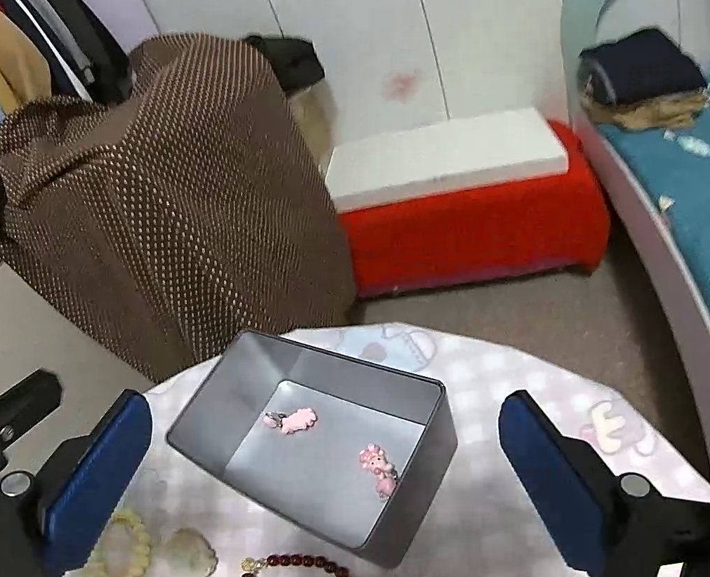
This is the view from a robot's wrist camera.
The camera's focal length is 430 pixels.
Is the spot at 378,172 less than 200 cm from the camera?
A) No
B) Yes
B

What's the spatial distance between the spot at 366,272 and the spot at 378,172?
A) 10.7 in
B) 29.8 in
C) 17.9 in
A

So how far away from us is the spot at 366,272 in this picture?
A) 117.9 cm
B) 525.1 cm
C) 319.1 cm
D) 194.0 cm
A

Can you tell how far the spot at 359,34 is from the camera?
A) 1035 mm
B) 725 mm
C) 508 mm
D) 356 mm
A

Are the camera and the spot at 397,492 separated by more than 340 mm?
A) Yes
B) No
B

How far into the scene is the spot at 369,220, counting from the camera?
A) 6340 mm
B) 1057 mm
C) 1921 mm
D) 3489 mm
B

